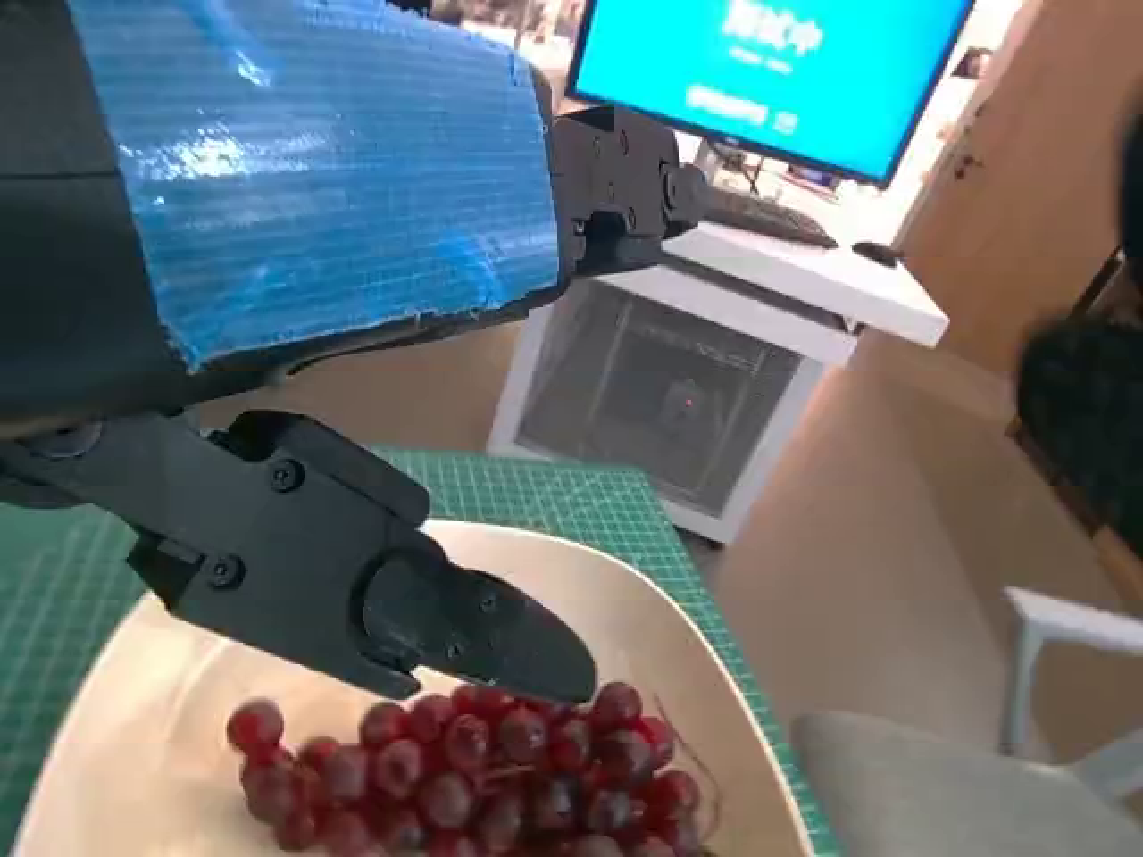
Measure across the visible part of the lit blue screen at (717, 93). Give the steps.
Physical size ≈ 57.3 cm
Endpoints: (572, 93), (933, 93)
Size in the image = 933 − 572 = 361 px
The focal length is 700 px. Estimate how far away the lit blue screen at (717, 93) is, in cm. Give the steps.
Distance from the camera = focal length × physical size / size in the image = 700 × 57.3 / 361 = 111.1 cm
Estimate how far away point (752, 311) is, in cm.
113.8
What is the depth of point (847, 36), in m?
1.074
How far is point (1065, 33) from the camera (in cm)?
271.7
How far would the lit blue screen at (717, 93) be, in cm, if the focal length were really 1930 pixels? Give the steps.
Distance from the camera = focal length × physical size / size in the image = 1930 × 57.3 / 361 = 306.3 cm
